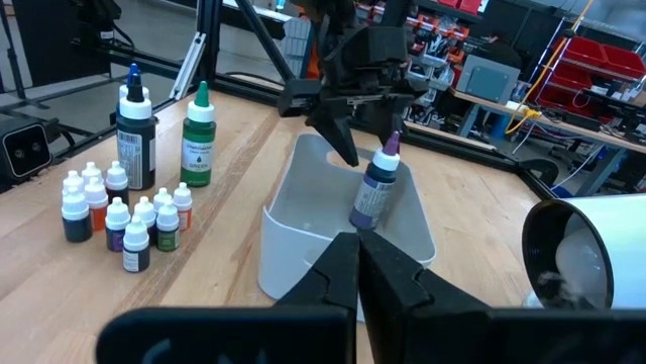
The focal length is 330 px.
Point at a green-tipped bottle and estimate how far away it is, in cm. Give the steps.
Position in the image: (198, 135)
Endpoints: (196, 186), (201, 82)
Span in the image = sqrt((201 - 196)**2 + (186 - 82)**2) = 104 px
Real span ~ 11.8 cm
Distance from the camera = focal length * real span / span in the image = 330 * 11.8 / 104 = 37.4 cm
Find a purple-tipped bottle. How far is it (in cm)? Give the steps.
Position in the image: (380, 176)
Endpoints: (365, 175), (392, 185)
Span in the image = sqrt((392 - 365)**2 + (185 - 175)**2) = 29 px
Real span ~ 3.3 cm
Distance from the camera = focal length * real span / span in the image = 330 * 3.3 / 29 = 37.6 cm
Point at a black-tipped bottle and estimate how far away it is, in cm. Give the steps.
Position in the image: (135, 121)
Endpoints: (136, 74), (136, 189)
Span in the image = 189 - 74 = 115 px
Real span ~ 11.8 cm
Distance from the camera = focal length * real span / span in the image = 330 * 11.8 / 115 = 33.9 cm
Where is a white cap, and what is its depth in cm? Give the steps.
Position in the image: (75, 210)
Endpoints: (75, 187), (75, 219)
Span in the image = 219 - 187 = 32 px
Real span ~ 2.6 cm
Distance from the camera = focal length * real span / span in the image = 330 * 2.6 / 32 = 26.8 cm
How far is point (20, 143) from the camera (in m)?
0.304
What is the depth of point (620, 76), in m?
3.458
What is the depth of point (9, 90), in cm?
211.2
